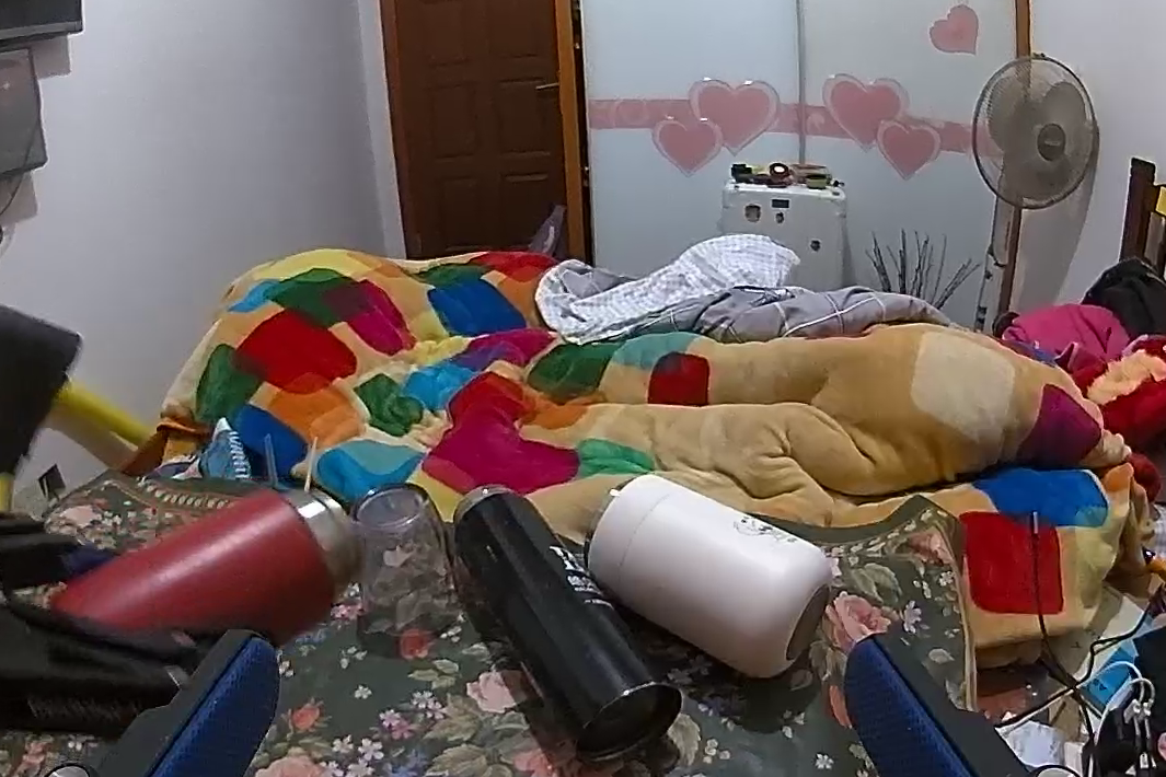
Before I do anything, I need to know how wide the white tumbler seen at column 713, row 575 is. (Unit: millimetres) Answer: That'd be about 79 millimetres.
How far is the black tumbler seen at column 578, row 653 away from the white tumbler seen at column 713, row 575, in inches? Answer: Estimated: 3.4 inches.
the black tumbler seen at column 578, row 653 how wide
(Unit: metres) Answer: The black tumbler seen at column 578, row 653: about 0.057 metres.
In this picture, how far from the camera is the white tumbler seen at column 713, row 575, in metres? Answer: Its depth is about 0.363 metres.
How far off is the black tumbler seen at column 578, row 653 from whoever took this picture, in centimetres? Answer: Approximately 34.0 centimetres.
